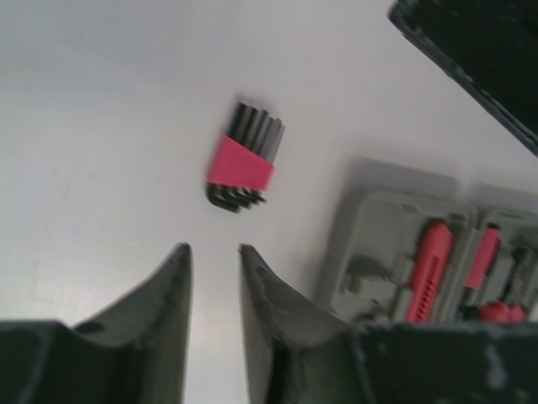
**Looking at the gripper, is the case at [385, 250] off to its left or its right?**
right

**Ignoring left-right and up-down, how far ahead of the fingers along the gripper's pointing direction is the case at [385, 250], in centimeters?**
8 centimetres

